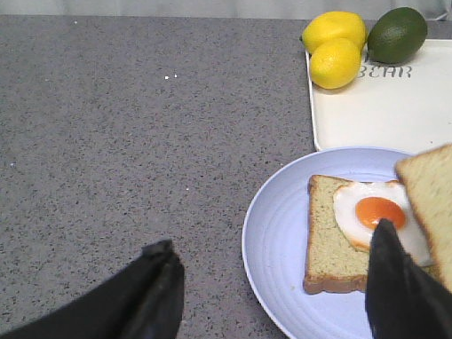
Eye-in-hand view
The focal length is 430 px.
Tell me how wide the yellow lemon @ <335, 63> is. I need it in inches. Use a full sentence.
A grasp on the yellow lemon @ <335, 63> requires a jaw opening of about 2.7 in.
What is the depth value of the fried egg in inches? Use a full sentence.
Measured from the camera, the fried egg is 14.5 in away.
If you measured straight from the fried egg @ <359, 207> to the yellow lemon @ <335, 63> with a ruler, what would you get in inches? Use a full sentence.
From the fried egg @ <359, 207> to the yellow lemon @ <335, 63> it is 8.7 in.
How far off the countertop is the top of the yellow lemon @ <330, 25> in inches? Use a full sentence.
Measured up from the countertop, the highest point of the yellow lemon @ <330, 25> is at 2.4 in.
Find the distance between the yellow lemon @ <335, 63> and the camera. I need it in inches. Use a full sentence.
The estimated depth of the yellow lemon @ <335, 63> from the camera is 20.5 in.
